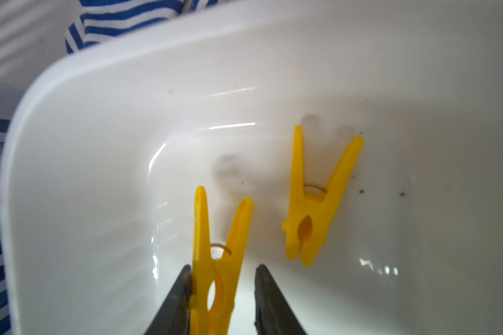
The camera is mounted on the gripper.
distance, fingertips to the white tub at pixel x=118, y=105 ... 8 cm.
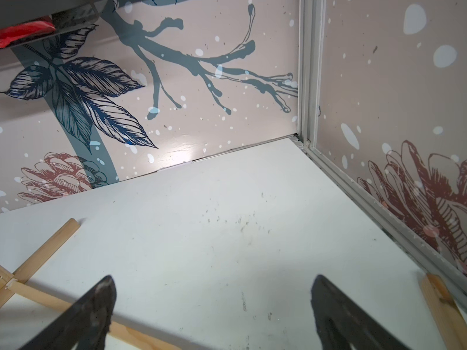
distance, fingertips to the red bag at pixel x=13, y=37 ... 43 cm.
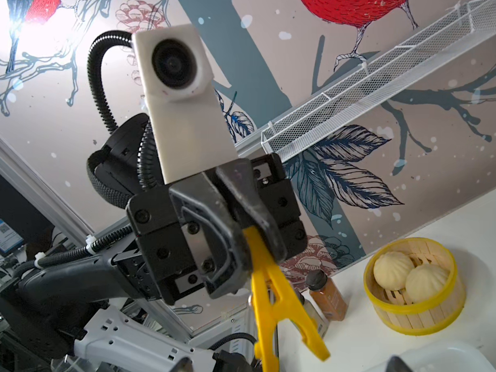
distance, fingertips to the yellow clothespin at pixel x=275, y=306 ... 2 cm.
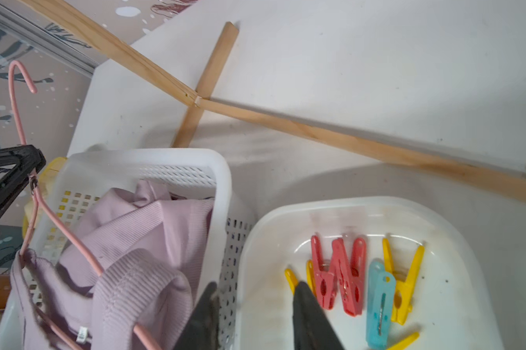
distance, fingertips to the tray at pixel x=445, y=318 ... 18 cm.
